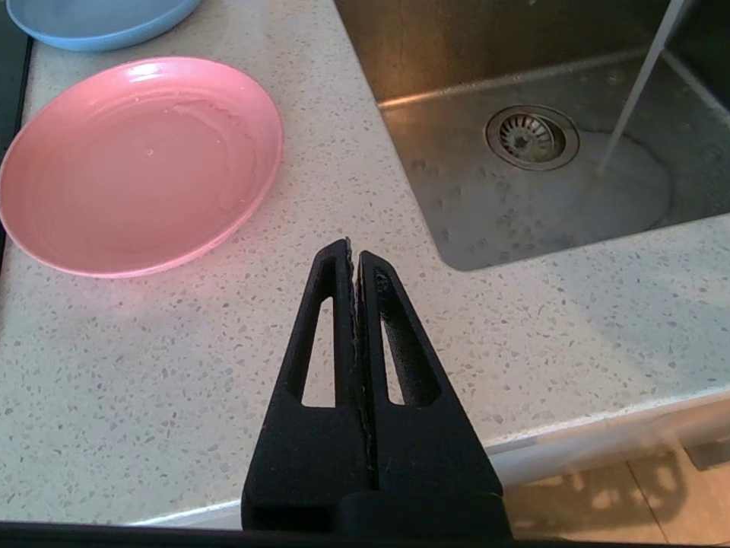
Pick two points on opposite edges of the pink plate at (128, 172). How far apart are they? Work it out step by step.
Actual span: about 19.7 cm
Endpoints: (2, 223), (278, 113)
Apparent span = sqrt((278 - 2)^2 + (223 - 113)^2) = 297 px
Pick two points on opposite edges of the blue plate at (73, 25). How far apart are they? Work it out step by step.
Actual span: about 13.3 cm
Endpoints: (18, 25), (173, 25)
Apparent span = 173 - 18 = 155 px
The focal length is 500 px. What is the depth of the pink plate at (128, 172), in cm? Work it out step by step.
Depth = focal length * actual span / apparent span = 500 * 19.7 / 297 = 33.2 cm
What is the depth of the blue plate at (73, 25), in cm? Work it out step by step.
Depth = focal length * actual span / apparent span = 500 * 13.3 / 155 = 42.9 cm
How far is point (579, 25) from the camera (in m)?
0.628
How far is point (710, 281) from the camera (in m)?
0.288
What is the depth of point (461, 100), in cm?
66.3
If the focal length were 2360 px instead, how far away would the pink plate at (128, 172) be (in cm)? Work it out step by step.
Depth = focal length * actual span / apparent span = 2360 * 19.7 / 297 = 156.5 cm
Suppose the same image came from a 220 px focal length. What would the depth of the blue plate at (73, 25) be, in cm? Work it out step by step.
Depth = focal length * actual span / apparent span = 220 * 13.3 / 155 = 18.9 cm
